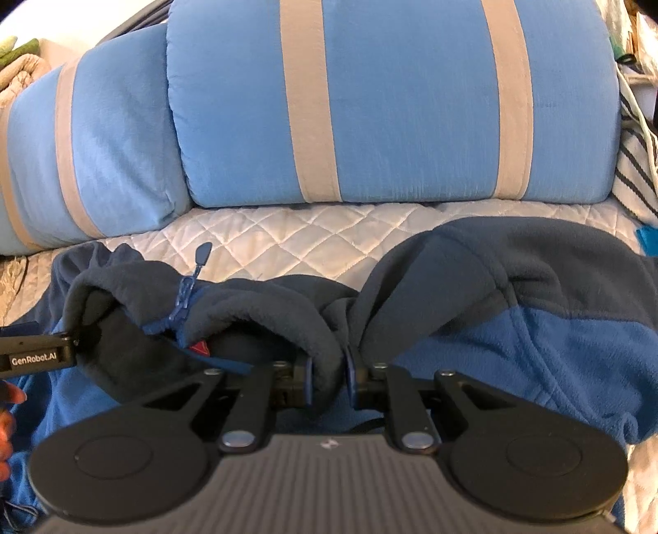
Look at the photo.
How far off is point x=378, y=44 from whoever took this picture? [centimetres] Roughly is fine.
~23 centimetres

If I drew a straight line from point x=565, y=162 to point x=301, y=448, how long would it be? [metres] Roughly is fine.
~0.38 metres

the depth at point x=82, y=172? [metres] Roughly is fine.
~0.31 metres

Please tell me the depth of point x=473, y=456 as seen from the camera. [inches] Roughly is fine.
~2 inches

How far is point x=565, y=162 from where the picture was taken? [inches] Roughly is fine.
~10 inches

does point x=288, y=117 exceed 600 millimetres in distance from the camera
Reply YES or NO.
NO

